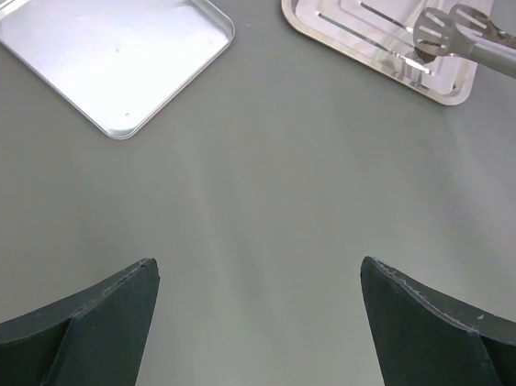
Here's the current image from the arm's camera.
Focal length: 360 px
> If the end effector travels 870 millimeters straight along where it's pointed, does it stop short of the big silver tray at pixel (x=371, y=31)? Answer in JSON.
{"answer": false}
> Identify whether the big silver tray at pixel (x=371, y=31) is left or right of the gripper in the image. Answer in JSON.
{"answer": "right"}
